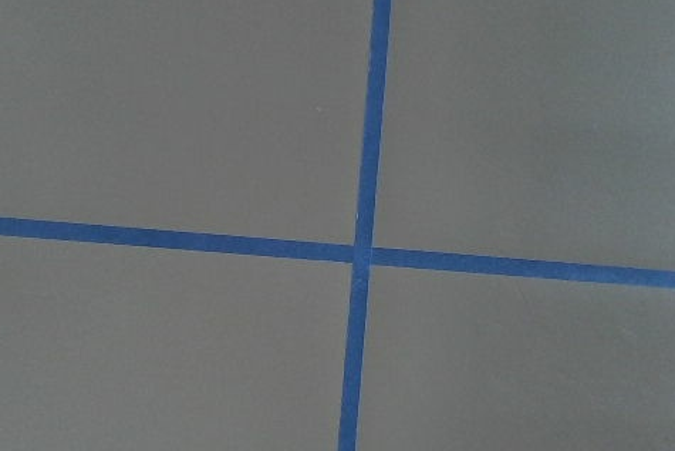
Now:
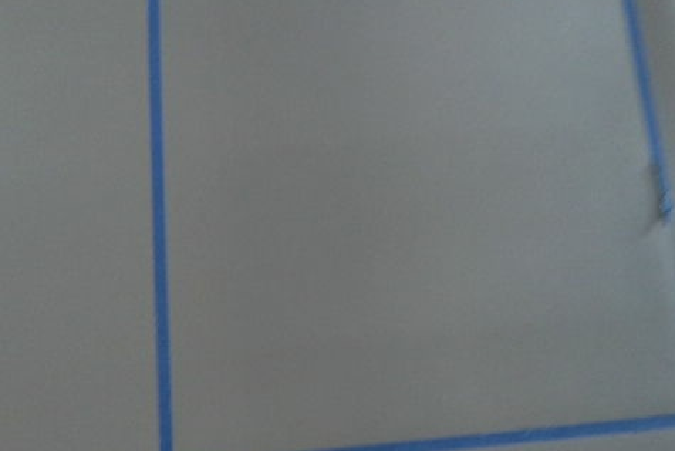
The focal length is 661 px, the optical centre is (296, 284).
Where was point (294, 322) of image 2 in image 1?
[550, 94]
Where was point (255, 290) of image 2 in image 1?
[505, 42]
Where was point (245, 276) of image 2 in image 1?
[495, 20]
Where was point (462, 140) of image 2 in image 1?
out of view
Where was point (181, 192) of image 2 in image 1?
out of view
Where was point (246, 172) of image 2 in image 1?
out of view
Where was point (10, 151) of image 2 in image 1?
out of view
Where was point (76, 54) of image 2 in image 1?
out of view
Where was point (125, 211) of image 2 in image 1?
out of view
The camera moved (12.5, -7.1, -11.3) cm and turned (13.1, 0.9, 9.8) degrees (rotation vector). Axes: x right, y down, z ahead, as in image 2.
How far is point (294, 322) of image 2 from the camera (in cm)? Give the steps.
Match in image 1: (550, 94)
Lens distortion: small
With the camera's turn undone = (550, 94) rotated by (-13.1, -0.9, -9.8) degrees = (506, 213)
Shift in x = 506 - 294 = 212 px
Pixels from centre = 506 - 296 = 210 px
Depth = (focal length * move right - pixels from centre * move ahead) / shift = (661 * 12.5 - 210 * (-11.3)) / 212 = (8262.5 - (-2373)) / 212 = 10635.5 / 212 = 50.2 cm
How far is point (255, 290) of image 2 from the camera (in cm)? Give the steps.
Match in image 1: (505, 42)
Lens distortion: small
With the camera's turn undone = (505, 42) rotated by (-13.1, -0.9, -9.8) degrees = (453, 174)
Shift in x = 453 - 255 = 198 px
Pixels from centre = 453 - 296 = 157 px
Depth = (focal length * move right - pixels from centre * move ahead) / shift = (661 * 12.5 - 157 * (-11.3)) / 198 = (8262.5 - (-1774.1)) / 198 = 10036.6 / 198 = 50.7 cm
